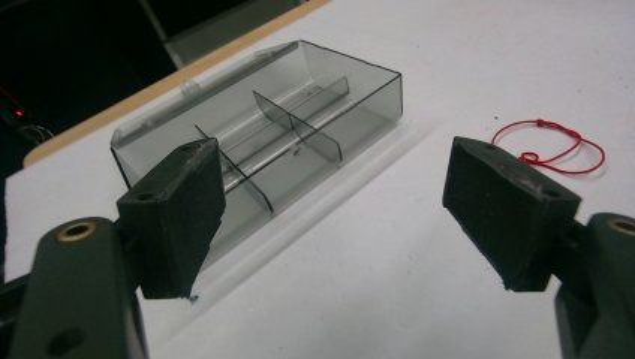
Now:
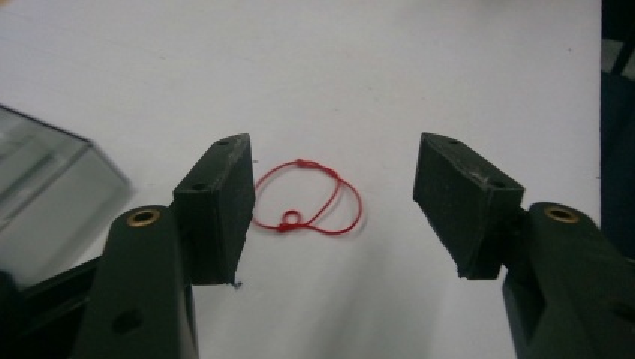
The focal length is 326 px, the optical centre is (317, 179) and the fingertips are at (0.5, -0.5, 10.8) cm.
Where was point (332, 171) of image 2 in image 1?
[573, 132]
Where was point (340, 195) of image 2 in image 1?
[579, 149]
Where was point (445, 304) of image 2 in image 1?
out of view
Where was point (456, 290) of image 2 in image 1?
out of view
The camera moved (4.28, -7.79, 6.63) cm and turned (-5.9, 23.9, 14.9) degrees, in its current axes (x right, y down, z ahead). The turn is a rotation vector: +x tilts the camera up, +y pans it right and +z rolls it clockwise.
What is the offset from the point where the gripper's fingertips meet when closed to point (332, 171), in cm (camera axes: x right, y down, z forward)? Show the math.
In image 1: (573, 132)
Lens distortion: small
Without the rotation = (573, 132) rotated by (5.9, -23.9, -14.9) degrees = (384, 71)
Shift in y = 71 - 171 = -100 px
Pixels from centre = 71 - 179 = -108 px
Depth = (focal length * move down - pixels from centre * move ahead) / shift = (326 * (-7.79) - (-108) * 6.63) / (-100) = (-2539.54 - (-716.04)) / (-100) = -1823.5 / (-100) = 18.2 cm
Right of the camera = (x - centre x) * depth / focal length = (332 - 317) * 18.2 / 326 = 0.8 cm
Down from the camera = (y - centre y) * depth / focal length = (171 - 179) * 18.2 / 326 = -0.4 cm
From the fingertips = (right, down, depth) - fingertips = (0.8, -0.4, 18.2) - (0.5, -0.5, 10.8) = (0.3, 0.1, 7.4) cm
Would the fingertips close on that exact spot? no
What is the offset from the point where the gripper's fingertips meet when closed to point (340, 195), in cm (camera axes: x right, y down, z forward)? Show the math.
In image 1: (579, 149)
Lens distortion: small
Without the rotation = (579, 149) rotated by (5.9, -23.9, -14.9) degrees = (391, 84)
Shift in y = 84 - 195 = -111 px
Pixels from centre = 84 - 179 = -95 px
Depth = (focal length * move down - pixels from centre * move ahead) / shift = (326 * (-7.79) - (-95) * 6.63) / (-111) = (-2539.54 - (-629.85)) / (-111) = -1909.69 / (-111) = 17.2 cm
Right of the camera = (x - centre x) * depth / focal length = (340 - 317) * 17.2 / 326 = 1.2 cm
Down from the camera = (y - centre y) * depth / focal length = (195 - 179) * 17.2 / 326 = 0.8 cm
From the fingertips = (right, down, depth) - fingertips = (1.2, 0.8, 17.2) - (0.5, -0.5, 10.8) = (0.7, 1.3, 6.4) cm
Would the fingertips close on that exact spot? no
